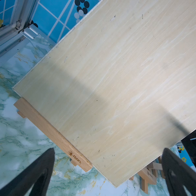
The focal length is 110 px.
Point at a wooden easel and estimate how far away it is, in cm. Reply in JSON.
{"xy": [52, 134], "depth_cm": 21.8}
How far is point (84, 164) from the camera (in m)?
0.233
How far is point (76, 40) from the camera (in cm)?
17.2
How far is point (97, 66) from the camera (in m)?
0.183
